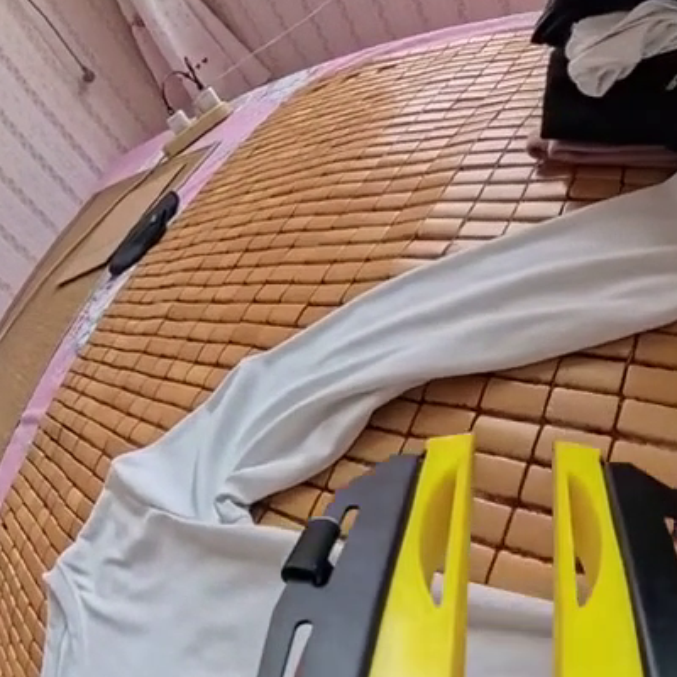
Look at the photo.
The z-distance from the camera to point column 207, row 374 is 518 mm.
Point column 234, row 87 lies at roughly 1963 mm from the camera.
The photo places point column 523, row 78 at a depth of 588 mm.
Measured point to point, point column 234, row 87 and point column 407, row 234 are 1862 mm apart.
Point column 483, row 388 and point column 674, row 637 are 261 mm apart.
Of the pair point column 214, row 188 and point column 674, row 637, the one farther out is point column 214, row 188.
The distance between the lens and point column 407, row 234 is 465 mm.
